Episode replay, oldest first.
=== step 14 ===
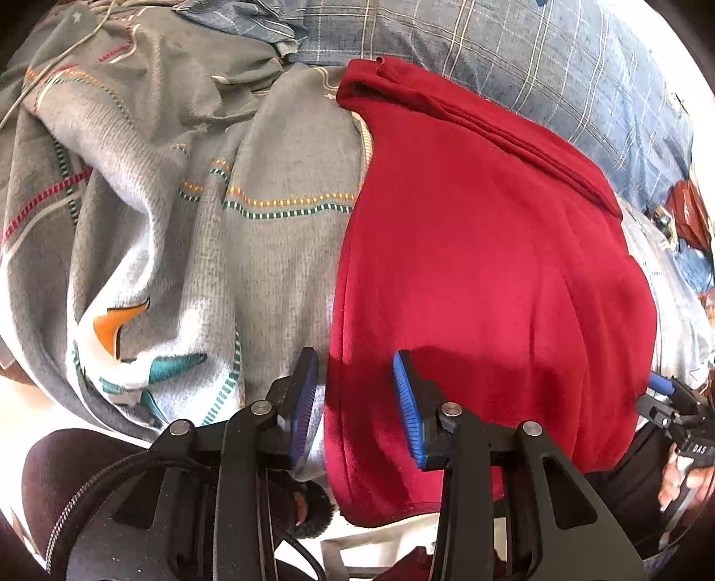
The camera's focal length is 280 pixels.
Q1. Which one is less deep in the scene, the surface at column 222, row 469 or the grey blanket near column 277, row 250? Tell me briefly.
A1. The surface at column 222, row 469 is closer.

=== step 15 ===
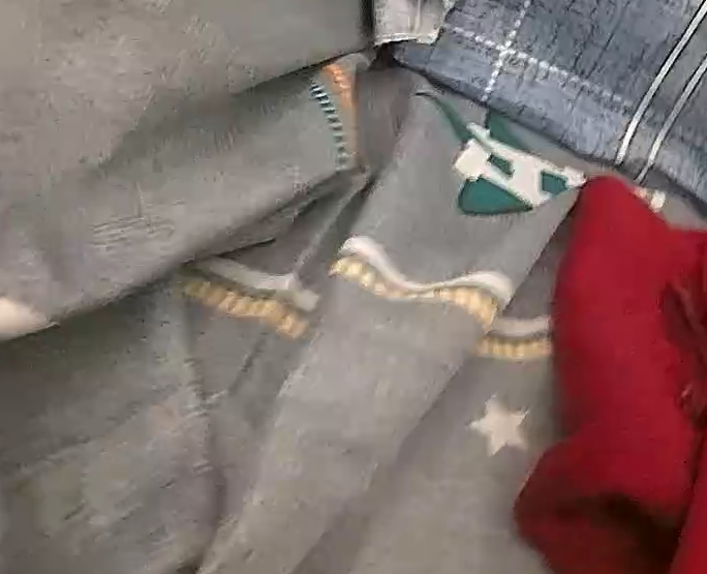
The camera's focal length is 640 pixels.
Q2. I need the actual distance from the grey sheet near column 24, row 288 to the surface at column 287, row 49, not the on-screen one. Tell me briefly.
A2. I'd say 12.4 centimetres.

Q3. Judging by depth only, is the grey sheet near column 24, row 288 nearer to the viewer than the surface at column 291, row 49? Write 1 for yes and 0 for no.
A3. 1

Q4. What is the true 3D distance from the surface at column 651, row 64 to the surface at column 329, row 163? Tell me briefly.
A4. ~18.1 centimetres

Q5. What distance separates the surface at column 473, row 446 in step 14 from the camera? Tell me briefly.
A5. The surface at column 473, row 446 in step 14 sits about 6.1 centimetres away.

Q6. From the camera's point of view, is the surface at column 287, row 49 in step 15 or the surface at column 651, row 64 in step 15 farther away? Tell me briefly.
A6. The surface at column 651, row 64 in step 15, by depth.

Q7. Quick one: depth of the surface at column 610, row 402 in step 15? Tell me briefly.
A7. Roughly 14.7 centimetres from the viewpoint.

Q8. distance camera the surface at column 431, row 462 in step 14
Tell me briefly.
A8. It's roughly 6.5 centimetres from the lens.

